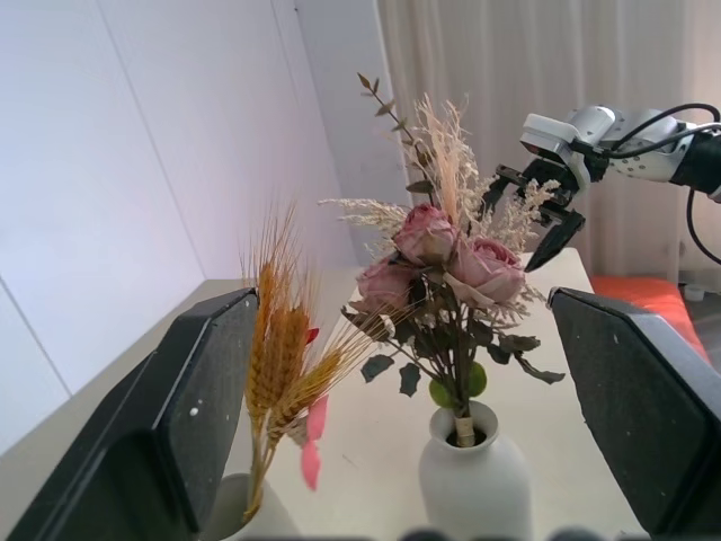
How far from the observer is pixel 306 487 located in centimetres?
45.7

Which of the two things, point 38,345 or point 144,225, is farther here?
point 144,225

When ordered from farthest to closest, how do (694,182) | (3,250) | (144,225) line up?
(144,225), (3,250), (694,182)

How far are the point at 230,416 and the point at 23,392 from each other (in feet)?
2.524

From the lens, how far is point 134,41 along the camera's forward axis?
901mm

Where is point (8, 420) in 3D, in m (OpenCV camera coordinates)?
(-0.514, 0.216, 0.640)

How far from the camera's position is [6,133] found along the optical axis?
0.659 m

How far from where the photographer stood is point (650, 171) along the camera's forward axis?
443mm

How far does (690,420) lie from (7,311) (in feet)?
2.674

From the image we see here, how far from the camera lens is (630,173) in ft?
1.478

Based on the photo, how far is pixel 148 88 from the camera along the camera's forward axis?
3.039 feet

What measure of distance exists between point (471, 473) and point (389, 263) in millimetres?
155

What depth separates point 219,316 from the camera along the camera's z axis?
0.083 meters

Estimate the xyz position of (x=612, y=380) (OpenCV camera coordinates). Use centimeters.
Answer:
(4.6, 2.0, 8.1)

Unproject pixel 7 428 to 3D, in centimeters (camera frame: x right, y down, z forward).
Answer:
(-51.4, 22.7, 63.8)

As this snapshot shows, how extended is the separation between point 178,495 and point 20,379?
2.539ft

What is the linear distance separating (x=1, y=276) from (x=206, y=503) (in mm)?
759

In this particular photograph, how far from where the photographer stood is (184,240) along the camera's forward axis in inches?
39.51

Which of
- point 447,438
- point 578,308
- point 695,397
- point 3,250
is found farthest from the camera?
point 3,250

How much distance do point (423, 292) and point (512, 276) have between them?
0.054 m

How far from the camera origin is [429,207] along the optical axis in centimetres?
27.2

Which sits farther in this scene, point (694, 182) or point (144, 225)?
point (144, 225)
